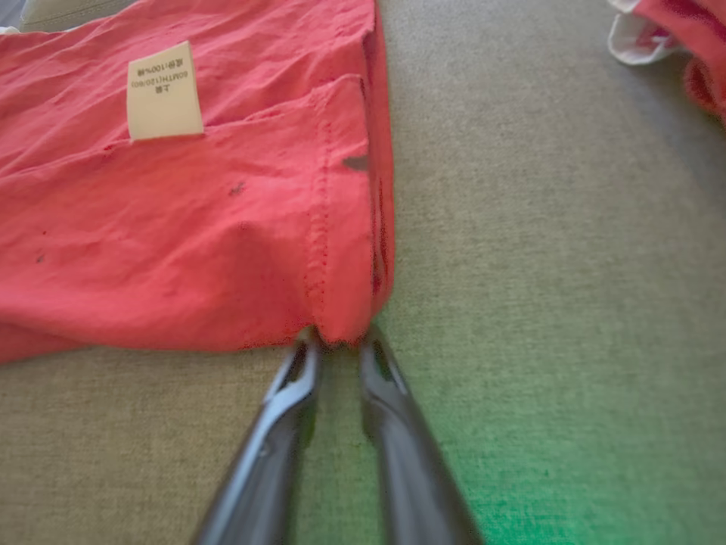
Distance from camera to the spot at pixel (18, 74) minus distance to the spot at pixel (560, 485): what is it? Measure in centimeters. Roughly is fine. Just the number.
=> 10
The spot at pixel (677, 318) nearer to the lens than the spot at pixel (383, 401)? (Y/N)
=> N
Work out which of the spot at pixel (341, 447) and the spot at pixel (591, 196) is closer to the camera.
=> spot at pixel (341, 447)
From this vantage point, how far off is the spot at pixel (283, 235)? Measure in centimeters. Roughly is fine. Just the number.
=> 10
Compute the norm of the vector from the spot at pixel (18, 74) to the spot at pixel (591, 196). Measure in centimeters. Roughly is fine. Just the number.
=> 28
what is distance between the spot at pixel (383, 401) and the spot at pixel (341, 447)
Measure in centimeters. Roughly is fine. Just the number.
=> 3
